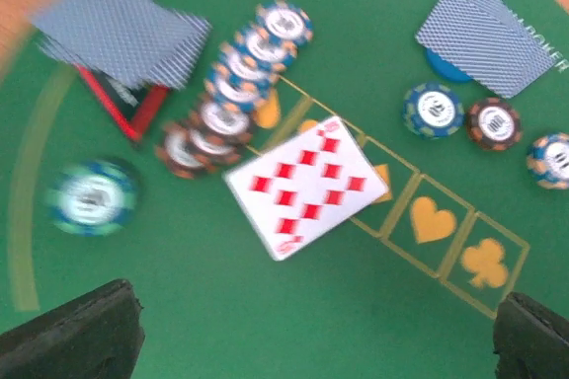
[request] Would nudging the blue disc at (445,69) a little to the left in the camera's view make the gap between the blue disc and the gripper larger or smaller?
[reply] smaller
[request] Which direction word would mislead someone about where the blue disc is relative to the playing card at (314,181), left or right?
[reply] left
